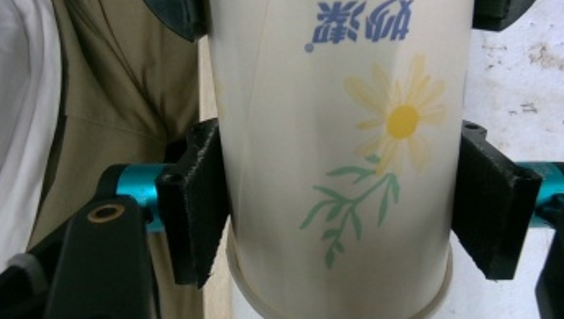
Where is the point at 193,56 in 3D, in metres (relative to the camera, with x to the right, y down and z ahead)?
(-0.076, -0.090, 0.316)

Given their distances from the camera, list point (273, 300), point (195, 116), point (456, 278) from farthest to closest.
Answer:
point (195, 116), point (456, 278), point (273, 300)

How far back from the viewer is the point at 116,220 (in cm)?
6.5

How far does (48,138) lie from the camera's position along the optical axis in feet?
0.83

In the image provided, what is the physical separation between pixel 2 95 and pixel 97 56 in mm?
81

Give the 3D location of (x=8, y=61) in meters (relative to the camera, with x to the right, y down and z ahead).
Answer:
(-0.171, -0.062, 0.233)

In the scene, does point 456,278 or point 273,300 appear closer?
point 273,300

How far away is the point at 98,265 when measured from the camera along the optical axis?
0.178 feet

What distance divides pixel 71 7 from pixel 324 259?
0.30 meters

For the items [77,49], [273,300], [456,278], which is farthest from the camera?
[77,49]

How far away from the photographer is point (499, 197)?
0.235 feet

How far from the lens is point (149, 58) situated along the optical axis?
12.07 inches

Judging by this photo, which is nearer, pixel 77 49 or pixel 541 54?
pixel 541 54

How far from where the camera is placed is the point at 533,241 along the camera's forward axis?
0.581 ft

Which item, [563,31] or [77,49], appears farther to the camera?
[77,49]

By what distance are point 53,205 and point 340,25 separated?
27.2 cm

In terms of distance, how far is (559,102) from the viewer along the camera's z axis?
7.27 inches

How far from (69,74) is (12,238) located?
12.0 cm

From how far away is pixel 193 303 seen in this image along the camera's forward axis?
0.25 metres

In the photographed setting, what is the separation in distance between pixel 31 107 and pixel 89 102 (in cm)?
3.9

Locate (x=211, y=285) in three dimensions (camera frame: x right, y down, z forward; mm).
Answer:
(-35, 64, 181)

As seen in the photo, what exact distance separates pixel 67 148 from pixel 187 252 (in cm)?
23.6

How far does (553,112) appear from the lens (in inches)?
7.25
